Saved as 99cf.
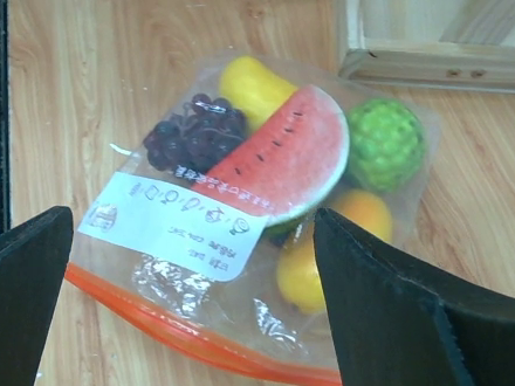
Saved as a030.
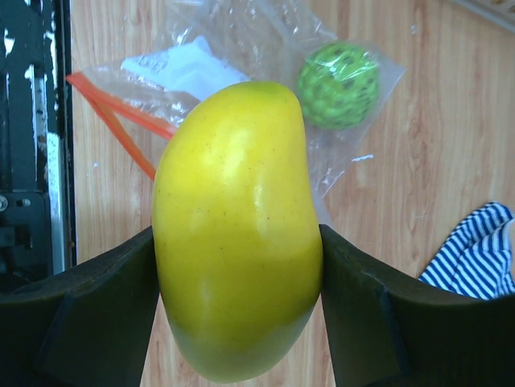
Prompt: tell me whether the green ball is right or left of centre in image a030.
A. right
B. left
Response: A

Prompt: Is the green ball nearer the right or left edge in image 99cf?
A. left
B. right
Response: B

